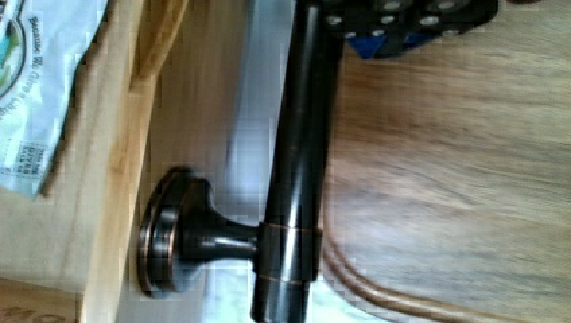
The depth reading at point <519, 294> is 8.3 in.
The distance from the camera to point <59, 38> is 8.4 in.
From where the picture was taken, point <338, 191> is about 8.9 in away.
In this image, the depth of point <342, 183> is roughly 8.9 in.
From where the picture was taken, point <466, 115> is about 8.7 in away.
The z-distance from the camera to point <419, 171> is 8.7 in.
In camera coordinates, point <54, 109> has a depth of 8.5 in.
